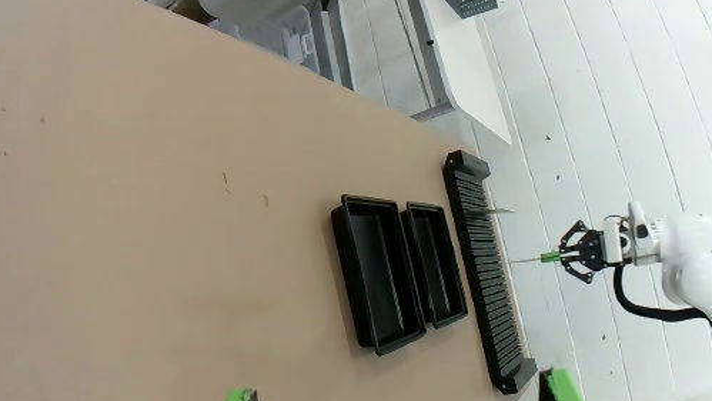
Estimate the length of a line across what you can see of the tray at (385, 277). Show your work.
True size ≈ 18.8 cm
Edge pixels: (361, 197), (394, 348)
Apparent size = √((394 − 361)² + (348 − 197)²) = 155 px
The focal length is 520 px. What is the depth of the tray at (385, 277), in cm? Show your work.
Distance = focal length × true size ÷ apparent size = 520 × 18.8 ÷ 155 = 63.1 cm
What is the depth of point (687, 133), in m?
1.824
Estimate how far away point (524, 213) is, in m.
2.118
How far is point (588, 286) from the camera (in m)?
1.990
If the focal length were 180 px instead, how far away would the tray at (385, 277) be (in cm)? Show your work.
Distance = focal length × true size ÷ apparent size = 180 × 18.8 ÷ 155 = 21.8 cm
